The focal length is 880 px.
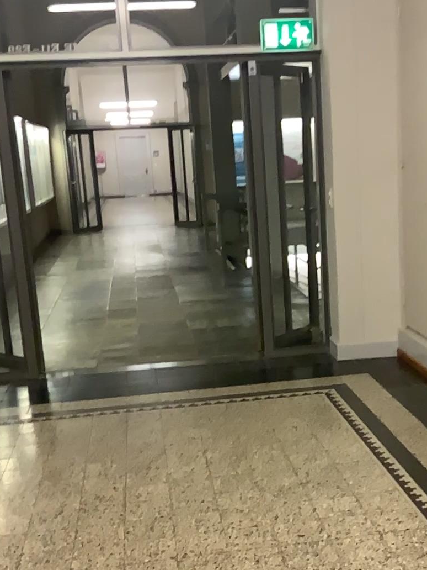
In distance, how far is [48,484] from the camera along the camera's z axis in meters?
4.15

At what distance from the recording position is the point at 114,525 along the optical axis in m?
3.63

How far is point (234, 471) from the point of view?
4.16 metres

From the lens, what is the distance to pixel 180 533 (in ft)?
11.5
